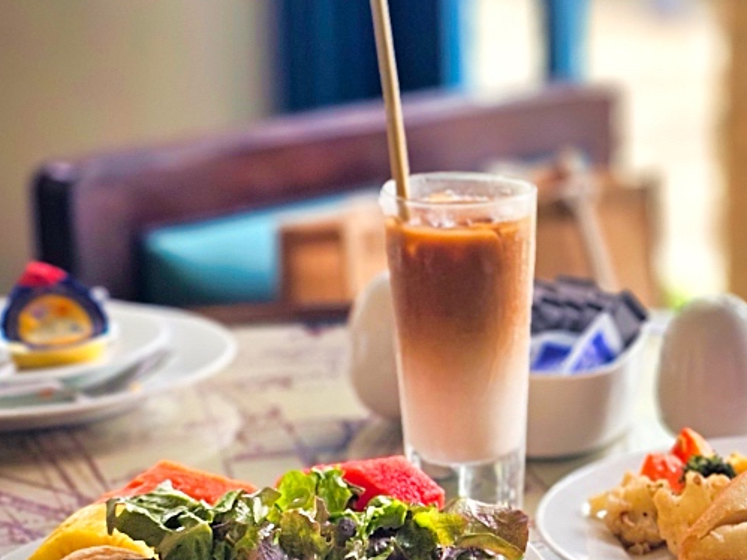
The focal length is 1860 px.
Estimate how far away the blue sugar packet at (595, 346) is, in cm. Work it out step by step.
Opposite edges: (612, 315), (562, 375)
True size ≈ 6.7 cm
Apparent size = √((612 - 562)² + (375 - 315)²) = 78 px
Depth = focal length · true size / apparent size = 1860 · 6.7 / 78 = 159.8 cm
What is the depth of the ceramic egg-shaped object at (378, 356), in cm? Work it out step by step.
Opposite edges: (377, 275), (387, 421)
True size ≈ 12.6 cm
Apparent size = √((387 - 377)² + (421 - 275)²) = 146 px
Depth = focal length · true size / apparent size = 1860 · 12.6 / 146 = 160.5 cm
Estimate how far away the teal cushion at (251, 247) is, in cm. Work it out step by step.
Opposite edges: (141, 241), (348, 201)
True size ≈ 31.4 cm
Apparent size = √((348 - 141)² + (241 - 201)²) = 211 px
Depth = focal length · true size / apparent size = 1860 · 31.4 / 211 = 276.8 cm
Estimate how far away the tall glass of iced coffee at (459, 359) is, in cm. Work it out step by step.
Opposite edges: (459, 173), (448, 499)
True size ≈ 24.1 cm
Apparent size = √((459 - 448)² + (499 - 173)²) = 326 px
Depth = focal length · true size / apparent size = 1860 · 24.1 / 326 = 137.5 cm
